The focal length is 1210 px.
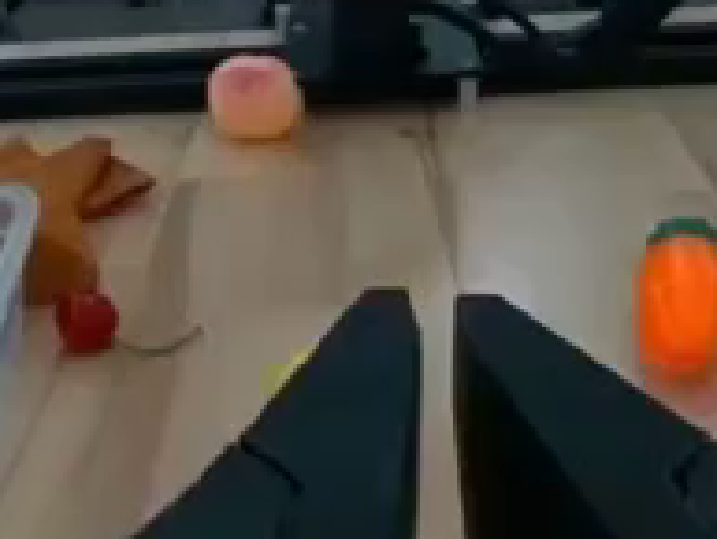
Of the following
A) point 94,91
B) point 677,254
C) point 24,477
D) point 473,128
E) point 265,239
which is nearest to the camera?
point 24,477

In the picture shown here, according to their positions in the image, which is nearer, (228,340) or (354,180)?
(228,340)

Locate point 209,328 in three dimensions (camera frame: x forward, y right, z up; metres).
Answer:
(0.499, -0.061, -0.024)

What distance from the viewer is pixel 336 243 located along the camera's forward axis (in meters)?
0.57

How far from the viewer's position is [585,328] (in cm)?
48.4

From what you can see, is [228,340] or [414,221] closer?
[228,340]

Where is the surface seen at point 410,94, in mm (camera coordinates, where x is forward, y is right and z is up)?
(744, 32, 109)

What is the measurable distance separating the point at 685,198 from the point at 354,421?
1.765ft

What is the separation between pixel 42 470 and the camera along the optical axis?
41.5 centimetres

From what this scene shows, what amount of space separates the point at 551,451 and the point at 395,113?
65.7 cm

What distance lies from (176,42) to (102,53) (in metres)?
0.05

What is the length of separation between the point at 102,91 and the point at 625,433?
2.337 ft

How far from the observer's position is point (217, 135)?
0.71m

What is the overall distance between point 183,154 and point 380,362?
1.978 ft

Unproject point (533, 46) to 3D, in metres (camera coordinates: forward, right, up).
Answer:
(0.743, 0.108, 0.139)

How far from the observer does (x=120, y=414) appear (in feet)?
1.46

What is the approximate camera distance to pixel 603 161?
2.106 feet

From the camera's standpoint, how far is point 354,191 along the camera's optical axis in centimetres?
62.2

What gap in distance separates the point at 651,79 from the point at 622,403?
694 millimetres

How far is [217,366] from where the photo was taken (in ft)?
1.54

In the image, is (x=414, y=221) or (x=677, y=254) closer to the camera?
(x=677, y=254)

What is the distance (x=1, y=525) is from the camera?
15.30 inches

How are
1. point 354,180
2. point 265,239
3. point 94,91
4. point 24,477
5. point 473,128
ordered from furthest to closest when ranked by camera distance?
point 94,91, point 473,128, point 354,180, point 265,239, point 24,477
